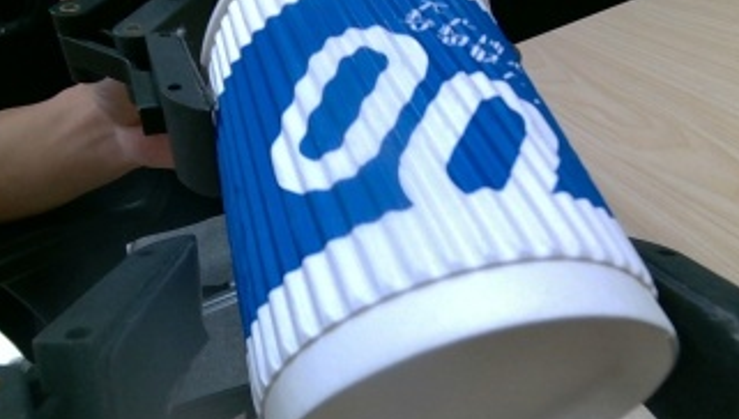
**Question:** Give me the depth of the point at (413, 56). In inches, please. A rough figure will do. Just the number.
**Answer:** 4

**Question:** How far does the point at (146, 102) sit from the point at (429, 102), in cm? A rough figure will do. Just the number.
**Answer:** 8

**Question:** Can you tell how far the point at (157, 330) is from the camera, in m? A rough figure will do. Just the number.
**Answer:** 0.08

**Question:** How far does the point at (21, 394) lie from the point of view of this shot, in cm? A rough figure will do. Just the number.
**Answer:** 6

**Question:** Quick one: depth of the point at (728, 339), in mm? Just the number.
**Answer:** 67

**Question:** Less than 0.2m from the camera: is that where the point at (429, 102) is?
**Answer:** yes

